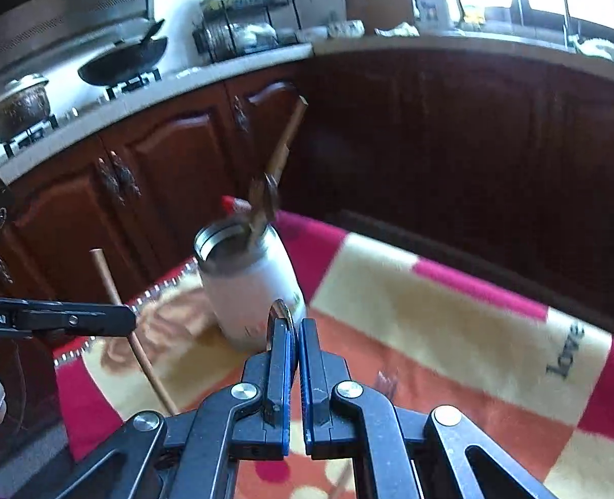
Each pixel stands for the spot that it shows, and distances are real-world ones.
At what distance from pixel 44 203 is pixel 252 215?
64.7 cm

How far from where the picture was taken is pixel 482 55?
606mm

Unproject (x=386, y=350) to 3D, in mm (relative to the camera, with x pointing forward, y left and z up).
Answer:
(306, -83, -104)

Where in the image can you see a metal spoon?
(282, 312)

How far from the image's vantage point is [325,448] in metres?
0.065

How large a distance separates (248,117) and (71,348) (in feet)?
2.661

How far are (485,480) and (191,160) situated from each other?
923mm

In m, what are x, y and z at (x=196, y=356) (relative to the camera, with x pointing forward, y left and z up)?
(0.344, 0.131, -0.128)

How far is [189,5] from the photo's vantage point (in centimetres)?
101.9

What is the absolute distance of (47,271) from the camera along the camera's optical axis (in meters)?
0.615

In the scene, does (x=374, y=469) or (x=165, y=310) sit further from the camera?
(x=165, y=310)

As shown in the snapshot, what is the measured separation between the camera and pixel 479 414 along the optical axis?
0.741ft

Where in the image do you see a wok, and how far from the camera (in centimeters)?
(121,63), 69.3 centimeters

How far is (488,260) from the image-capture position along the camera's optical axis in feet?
3.166

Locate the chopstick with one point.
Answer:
(109, 279)

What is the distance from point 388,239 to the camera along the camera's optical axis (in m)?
1.190

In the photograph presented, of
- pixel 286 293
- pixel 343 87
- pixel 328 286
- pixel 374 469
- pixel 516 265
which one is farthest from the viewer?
pixel 343 87

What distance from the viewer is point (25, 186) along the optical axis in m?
0.515

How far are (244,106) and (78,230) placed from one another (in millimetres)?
609

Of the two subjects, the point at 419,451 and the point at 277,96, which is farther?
the point at 277,96
